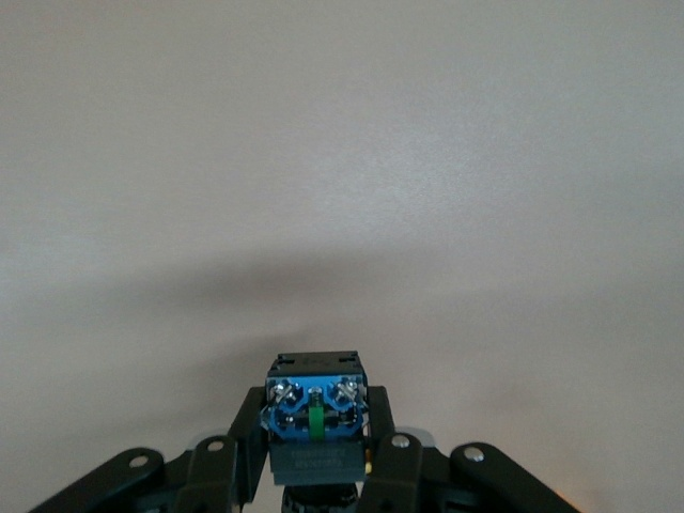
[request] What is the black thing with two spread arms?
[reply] It is a mechanical gripper, seen at the bottom of the photo.
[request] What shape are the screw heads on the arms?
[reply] Round
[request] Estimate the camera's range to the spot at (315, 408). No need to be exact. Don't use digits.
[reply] Five inches
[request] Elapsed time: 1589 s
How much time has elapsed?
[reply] The elapsed time is 1589 s.
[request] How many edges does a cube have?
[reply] Twelve edges
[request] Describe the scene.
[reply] A black mechanical gripper with a blue part in its middle reaches in from the bottom of the view. Behind it is a plain, pale grey surface with soft shadows and a faint bright patch. No other separate objects stand out.
